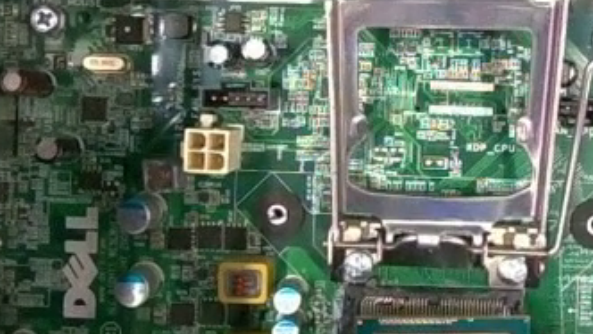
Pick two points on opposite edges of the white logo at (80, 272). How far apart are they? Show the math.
Real span ≈ 2.4 cm
Endpoints: (80, 217), (80, 318)
Span in pixels = 318 − 217 = 101 px
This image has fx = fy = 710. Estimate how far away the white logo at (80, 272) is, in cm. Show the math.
Depth = focal length × real span ÷ span in pixels = 710 × 2.4 ÷ 101 = 16.9 cm
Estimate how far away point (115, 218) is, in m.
0.167
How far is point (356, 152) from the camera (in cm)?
16.6
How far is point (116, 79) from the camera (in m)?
0.166
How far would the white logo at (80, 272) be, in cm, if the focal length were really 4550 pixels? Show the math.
Depth = focal length × real span ÷ span in pixels = 4550 × 2.4 ÷ 101 = 108.1 cm
